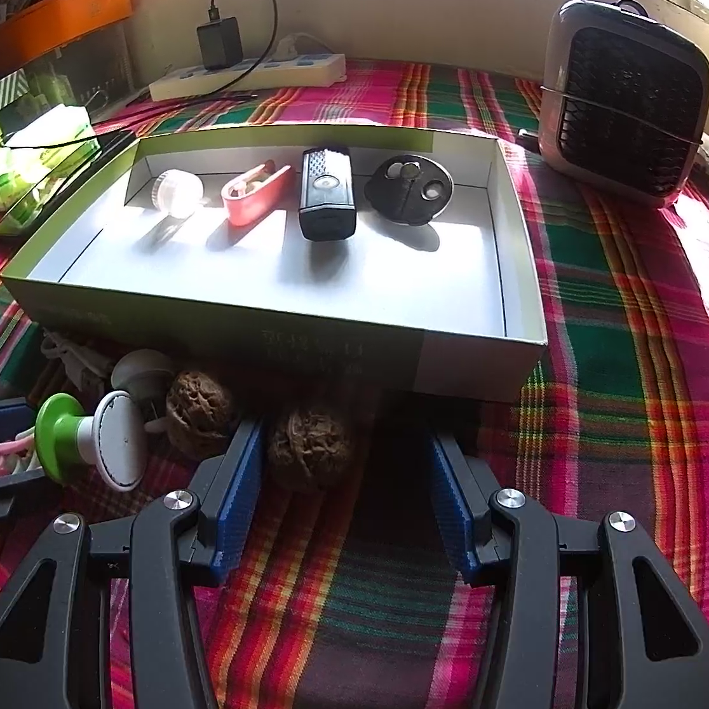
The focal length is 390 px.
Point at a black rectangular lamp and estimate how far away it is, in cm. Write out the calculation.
Pixel: (325, 195)
Opposite edges: (300, 195), (353, 195)
Span in pixels = 353 - 300 = 53 px
Actual span ≈ 2.6 cm
Distance from the camera = focal length × actual span / span in pixels = 390 × 2.6 / 53 = 19.1 cm
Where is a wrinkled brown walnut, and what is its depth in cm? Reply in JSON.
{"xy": [311, 446], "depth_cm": 10.5}
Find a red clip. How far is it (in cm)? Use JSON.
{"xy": [257, 195], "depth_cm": 19.9}
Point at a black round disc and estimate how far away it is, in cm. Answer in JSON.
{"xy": [410, 189], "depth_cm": 19.0}
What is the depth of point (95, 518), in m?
0.110
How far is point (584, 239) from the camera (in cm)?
18.9
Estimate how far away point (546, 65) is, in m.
0.192
